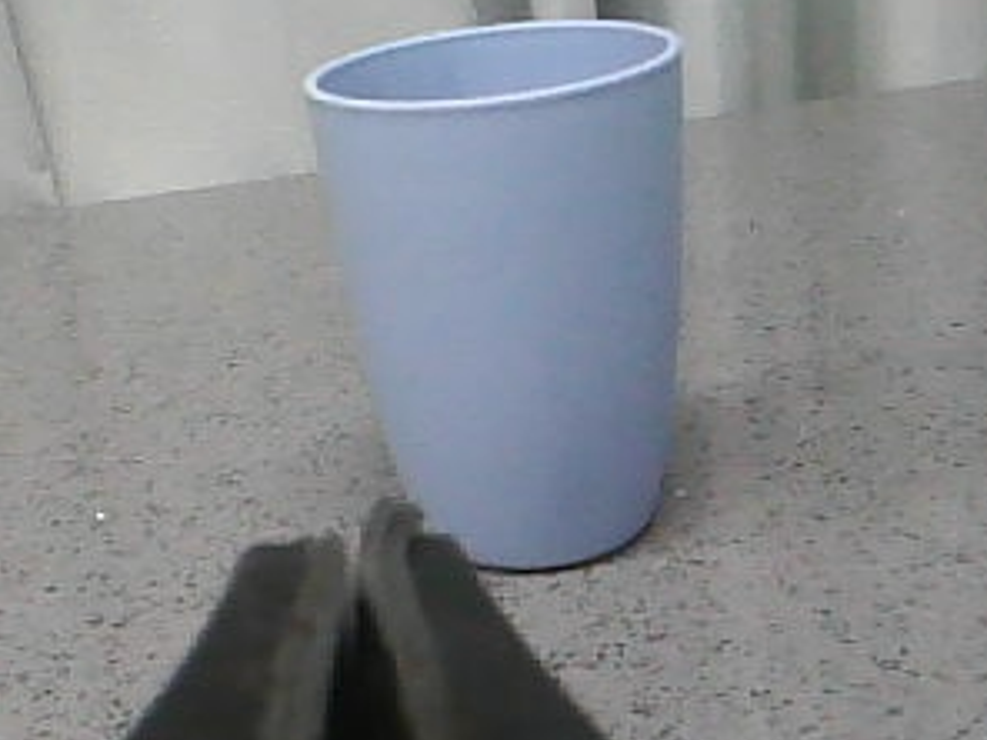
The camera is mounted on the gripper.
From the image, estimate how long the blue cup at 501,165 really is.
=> Around 12 centimeters, longest side.
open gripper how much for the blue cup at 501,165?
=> Around 7 centimeters, I'd say.
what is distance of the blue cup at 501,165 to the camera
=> Estimated at 30 centimeters.
